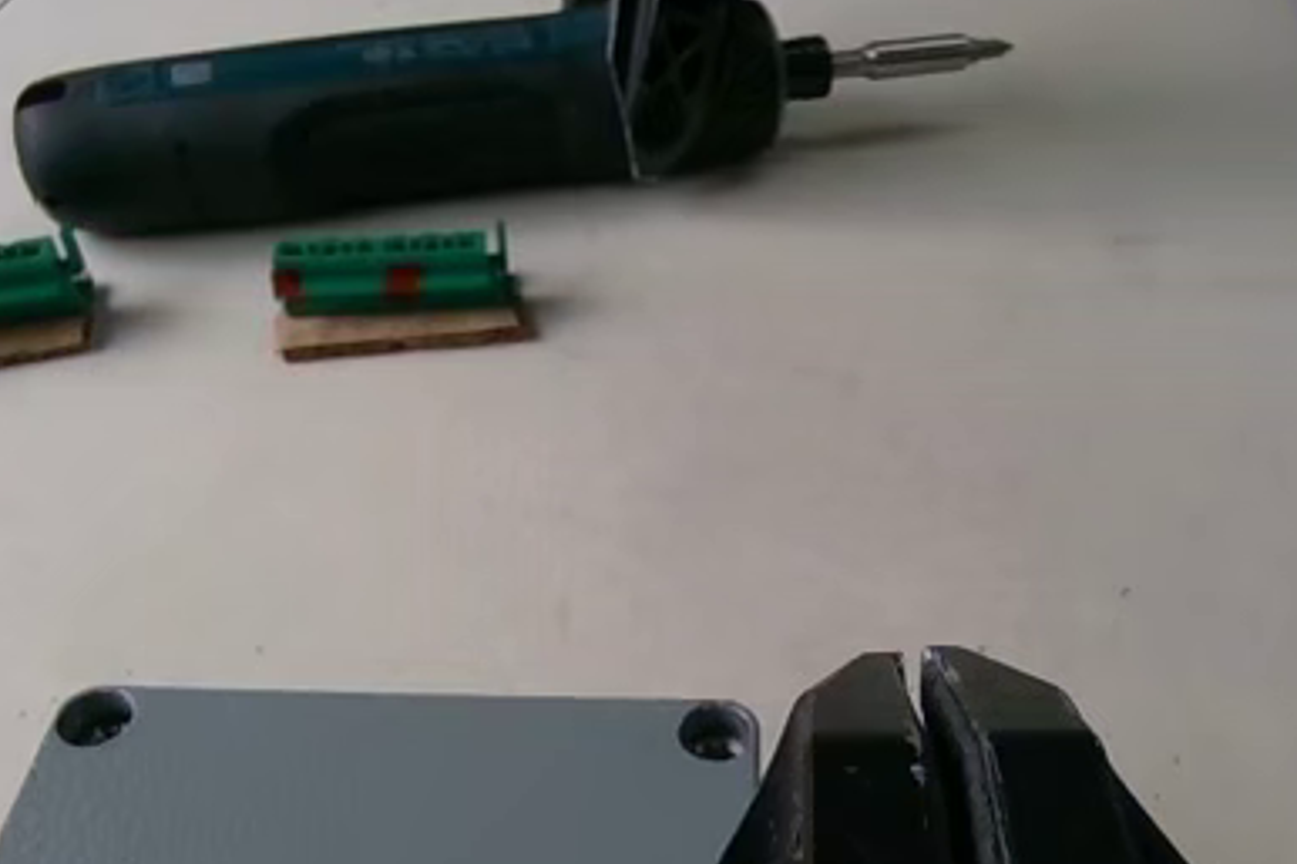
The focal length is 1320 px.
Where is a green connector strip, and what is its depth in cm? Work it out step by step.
Position in the image: (411, 270)
Endpoints: (272, 277), (504, 265)
Size in the image = sqrt((504 - 272)^2 + (277 - 265)^2) = 232 px
Actual size: about 4.6 cm
Distance = focal length * actual size / size in the image = 1320 * 4.6 / 232 = 26.2 cm
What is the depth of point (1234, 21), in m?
0.388
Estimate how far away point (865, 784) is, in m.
0.072
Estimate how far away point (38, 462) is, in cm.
24.7
